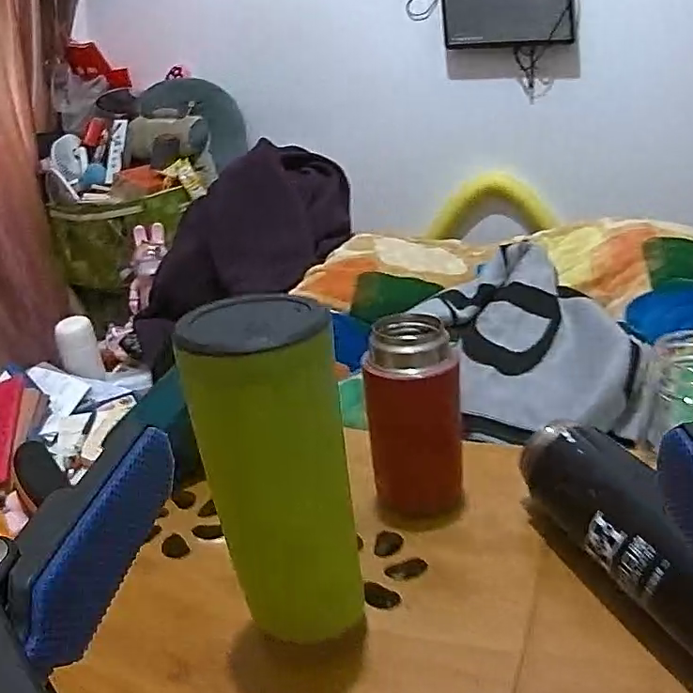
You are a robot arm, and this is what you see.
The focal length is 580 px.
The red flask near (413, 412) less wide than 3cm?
no
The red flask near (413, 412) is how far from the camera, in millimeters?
345mm
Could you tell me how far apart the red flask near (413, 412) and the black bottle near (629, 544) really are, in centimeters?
15.0cm
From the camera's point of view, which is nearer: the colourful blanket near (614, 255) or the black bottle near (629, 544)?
the black bottle
